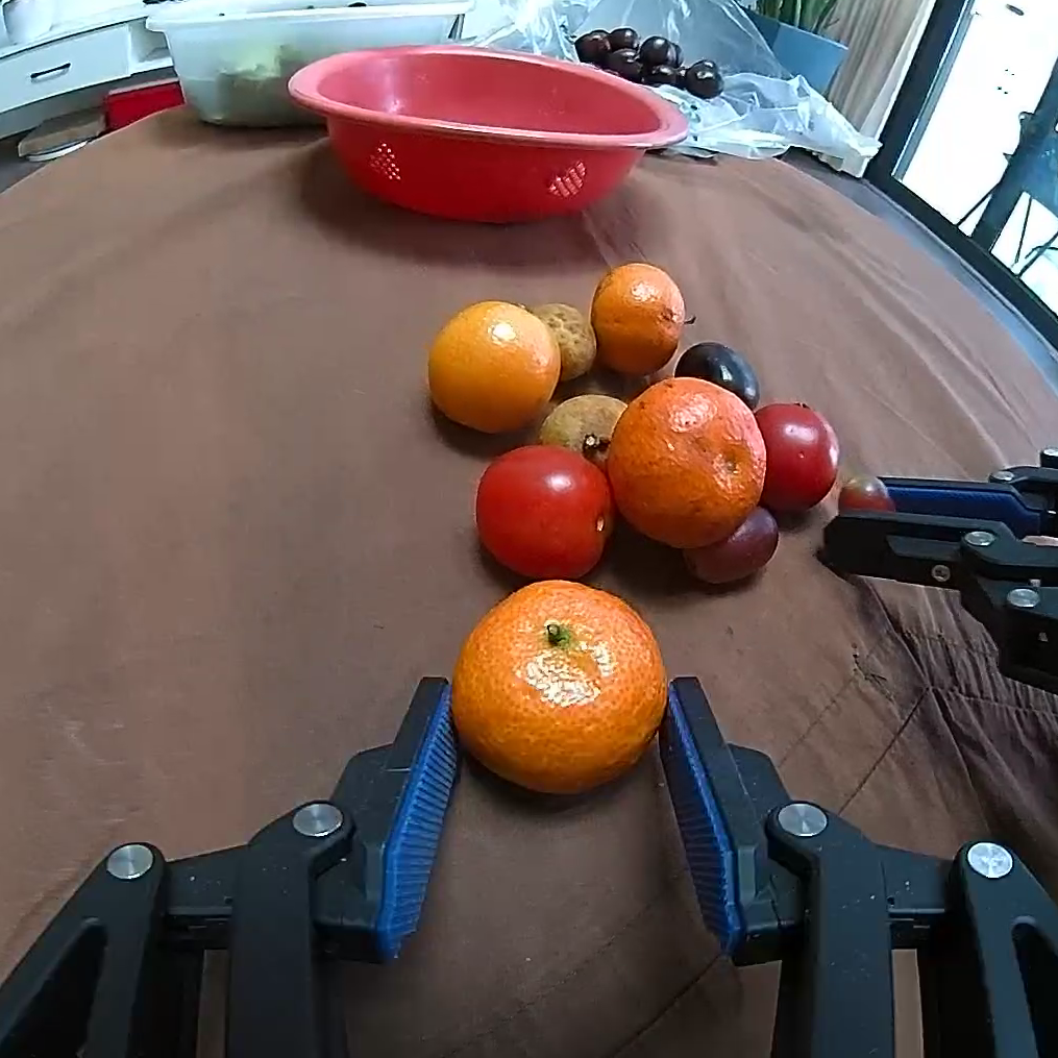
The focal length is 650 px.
Prompt: Would a 1.7cm slot accommodate the orange seen at (557, 686) widthwise?
Response: no

Prompt: Which sits closer to the camera, the red bowl or the orange seen at (557, 686), in this frame?
Response: orange

